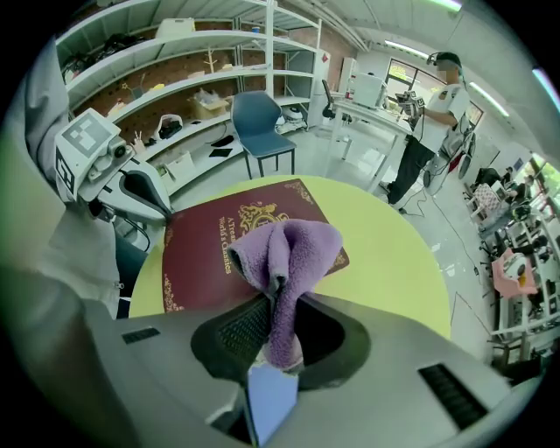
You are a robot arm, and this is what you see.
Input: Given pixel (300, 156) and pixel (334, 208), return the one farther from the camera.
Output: Pixel (300, 156).
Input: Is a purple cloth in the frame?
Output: Yes.
